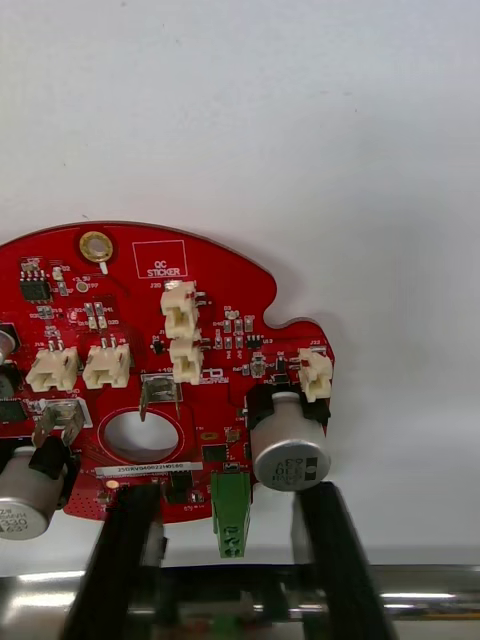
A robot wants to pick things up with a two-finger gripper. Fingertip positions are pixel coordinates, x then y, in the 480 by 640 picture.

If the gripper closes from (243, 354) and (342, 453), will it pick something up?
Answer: Yes

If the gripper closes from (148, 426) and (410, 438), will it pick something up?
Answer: Yes

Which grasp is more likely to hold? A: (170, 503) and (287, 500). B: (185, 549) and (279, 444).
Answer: A

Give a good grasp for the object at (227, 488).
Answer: [[171, 500], [286, 504]]

